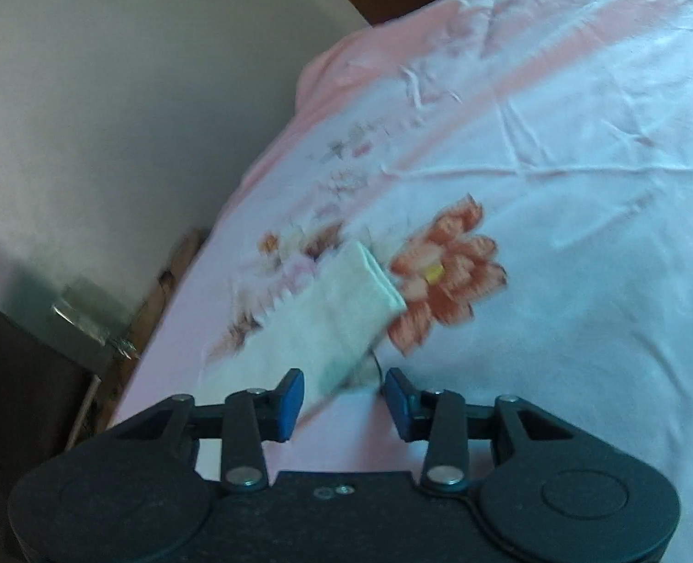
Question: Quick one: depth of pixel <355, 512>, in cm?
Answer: I'd estimate 4.7 cm.

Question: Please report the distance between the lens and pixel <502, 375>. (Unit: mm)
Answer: I'd estimate 108 mm.

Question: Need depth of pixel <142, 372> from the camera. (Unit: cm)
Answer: 38.0 cm or so.

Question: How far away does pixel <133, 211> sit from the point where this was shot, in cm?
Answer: Somewhere near 89.6 cm.

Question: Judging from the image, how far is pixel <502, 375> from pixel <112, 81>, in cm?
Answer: Looks like 122.8 cm.

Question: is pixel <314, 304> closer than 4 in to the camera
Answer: no

